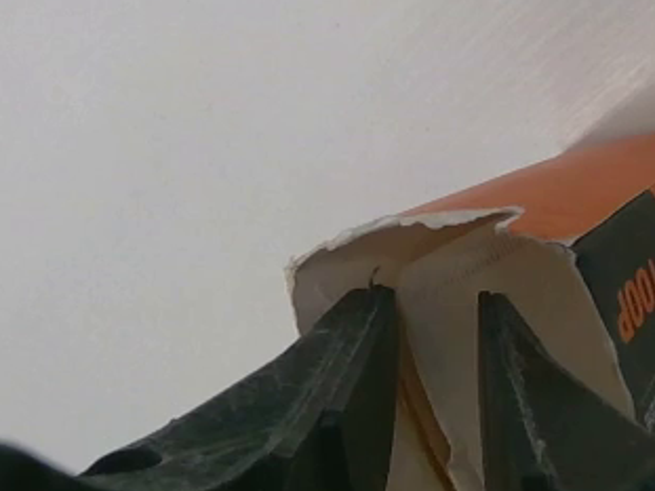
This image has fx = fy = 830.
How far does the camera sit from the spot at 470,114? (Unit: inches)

10 inches

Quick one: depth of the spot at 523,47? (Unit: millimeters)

242 millimeters

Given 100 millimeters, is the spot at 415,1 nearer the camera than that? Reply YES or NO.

NO

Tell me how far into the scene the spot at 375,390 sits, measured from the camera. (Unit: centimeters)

12 centimeters

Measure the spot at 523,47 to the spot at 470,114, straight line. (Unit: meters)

0.03 meters

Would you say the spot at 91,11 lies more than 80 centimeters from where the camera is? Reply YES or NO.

NO

